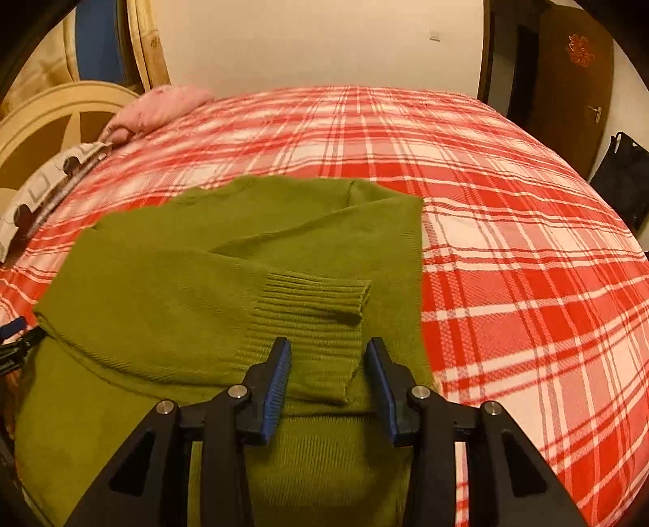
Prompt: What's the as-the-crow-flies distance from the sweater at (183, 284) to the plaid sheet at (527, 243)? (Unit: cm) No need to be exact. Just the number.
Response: 31

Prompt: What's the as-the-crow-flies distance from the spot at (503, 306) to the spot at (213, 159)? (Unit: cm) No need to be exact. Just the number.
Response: 43

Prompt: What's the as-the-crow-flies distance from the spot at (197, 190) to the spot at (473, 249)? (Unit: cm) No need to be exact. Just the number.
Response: 31

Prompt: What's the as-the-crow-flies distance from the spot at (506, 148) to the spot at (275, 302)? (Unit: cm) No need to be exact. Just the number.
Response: 53

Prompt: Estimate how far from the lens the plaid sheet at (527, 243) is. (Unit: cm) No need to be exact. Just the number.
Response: 19

